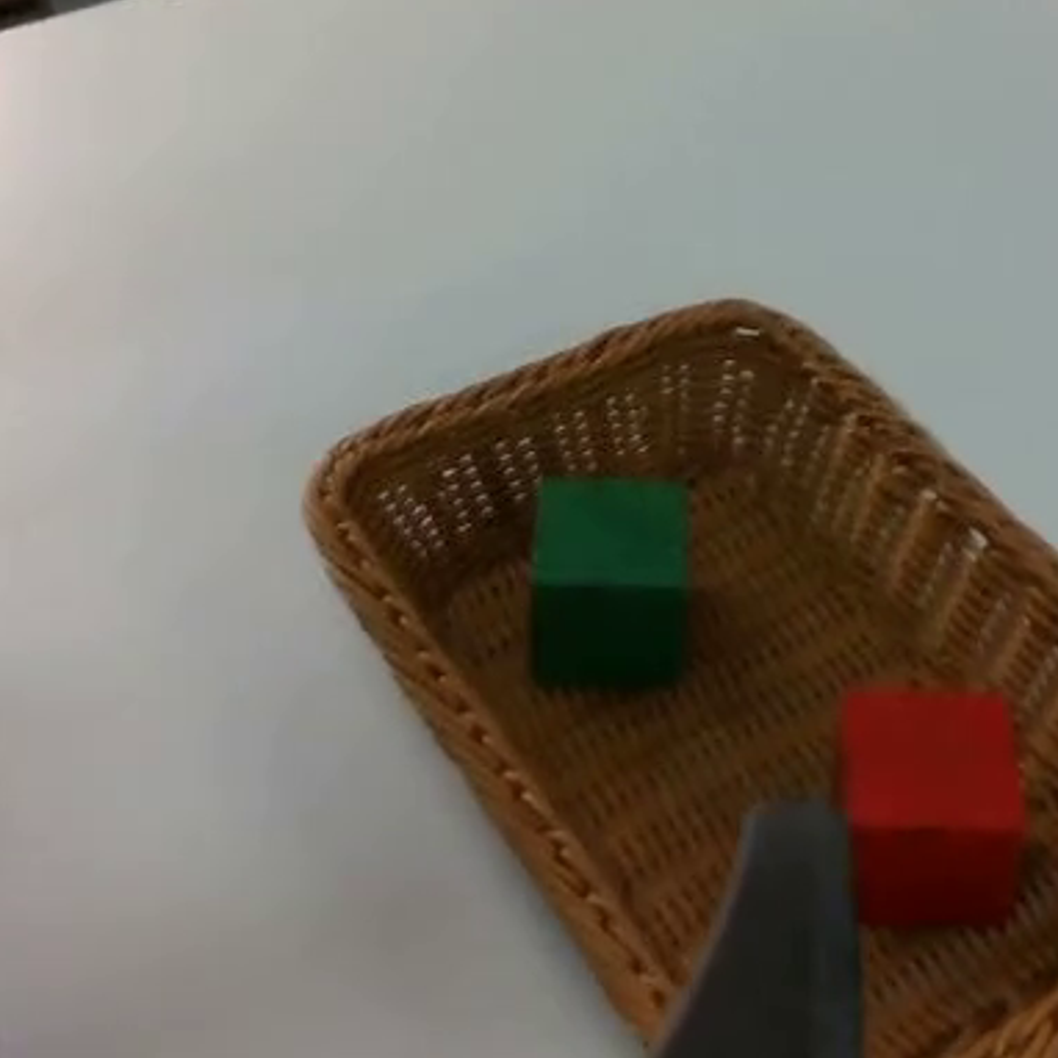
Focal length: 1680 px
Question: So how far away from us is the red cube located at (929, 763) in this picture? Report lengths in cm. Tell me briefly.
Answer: The depth of the red cube located at (929, 763) is 47.5cm.

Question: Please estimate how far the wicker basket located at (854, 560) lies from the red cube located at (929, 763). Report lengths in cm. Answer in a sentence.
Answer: A straight line from the wicker basket located at (854, 560) to the red cube located at (929, 763) would be 12.8cm long.

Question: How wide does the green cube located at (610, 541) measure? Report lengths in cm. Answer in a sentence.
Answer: Side to side, the width of the green cube located at (610, 541) is about 4.8cm.

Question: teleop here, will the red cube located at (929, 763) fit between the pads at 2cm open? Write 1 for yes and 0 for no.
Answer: 0

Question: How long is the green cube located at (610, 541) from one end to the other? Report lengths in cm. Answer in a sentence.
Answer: The longest side of the green cube located at (610, 541) is approximately 6.9cm.

